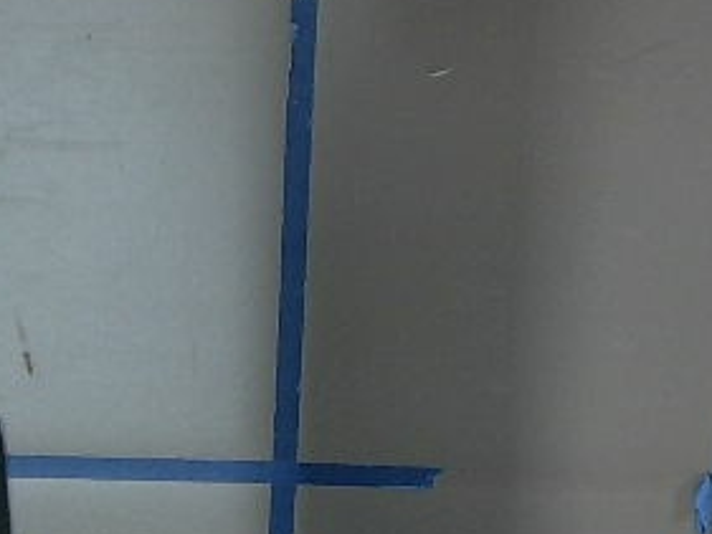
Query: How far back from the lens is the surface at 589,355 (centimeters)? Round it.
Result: 47
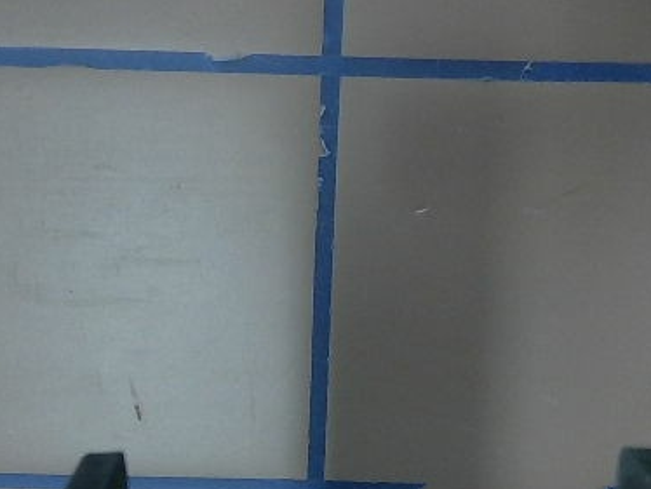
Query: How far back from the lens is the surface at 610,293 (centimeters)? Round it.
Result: 44
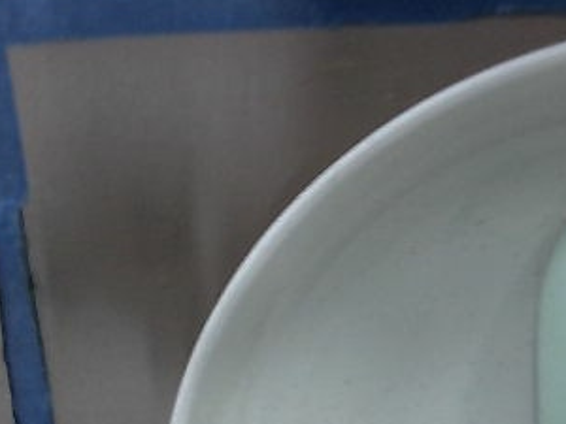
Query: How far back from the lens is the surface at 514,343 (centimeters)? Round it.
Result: 20
